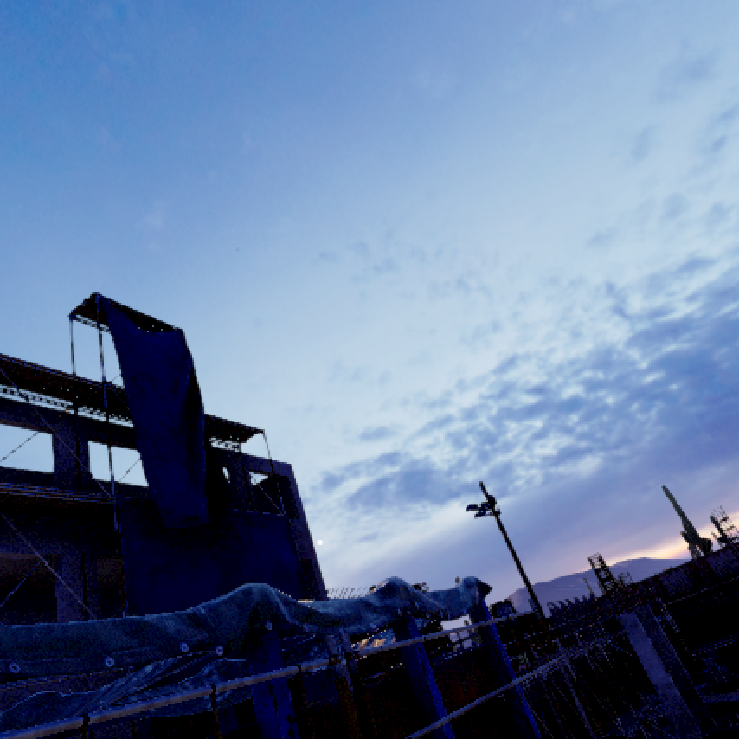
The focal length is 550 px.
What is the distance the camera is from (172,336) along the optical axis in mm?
21816

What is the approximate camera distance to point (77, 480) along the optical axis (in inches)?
678

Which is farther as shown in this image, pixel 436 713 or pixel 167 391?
pixel 167 391

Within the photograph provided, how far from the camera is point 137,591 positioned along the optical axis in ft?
49.4

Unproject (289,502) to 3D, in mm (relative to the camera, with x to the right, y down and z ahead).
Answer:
(-3963, 6474, 27409)

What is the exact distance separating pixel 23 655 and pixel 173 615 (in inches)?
32.0

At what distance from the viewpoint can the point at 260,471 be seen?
2570 cm

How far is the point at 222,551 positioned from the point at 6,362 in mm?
8851

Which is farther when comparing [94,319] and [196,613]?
[94,319]

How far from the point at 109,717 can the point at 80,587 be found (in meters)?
16.1

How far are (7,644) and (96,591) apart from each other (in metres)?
16.2

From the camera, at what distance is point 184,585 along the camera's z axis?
54.0ft

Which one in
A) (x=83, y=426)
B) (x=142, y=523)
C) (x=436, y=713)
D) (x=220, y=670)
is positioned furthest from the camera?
(x=83, y=426)

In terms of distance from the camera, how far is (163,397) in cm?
1941

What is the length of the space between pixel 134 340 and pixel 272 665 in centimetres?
1850

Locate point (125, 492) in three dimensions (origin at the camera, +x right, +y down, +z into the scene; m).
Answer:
(-10.51, 5.23, 23.66)

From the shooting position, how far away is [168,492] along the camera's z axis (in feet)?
56.3

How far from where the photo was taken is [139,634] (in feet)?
8.77

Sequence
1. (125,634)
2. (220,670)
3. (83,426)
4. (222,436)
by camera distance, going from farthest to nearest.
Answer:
1. (222,436)
2. (83,426)
3. (220,670)
4. (125,634)

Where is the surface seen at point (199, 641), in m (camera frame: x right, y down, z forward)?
(-0.88, 1.39, 2.90)

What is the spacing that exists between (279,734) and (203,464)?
16.8 m

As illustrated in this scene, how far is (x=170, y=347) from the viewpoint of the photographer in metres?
21.4

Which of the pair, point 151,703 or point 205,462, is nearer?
point 151,703
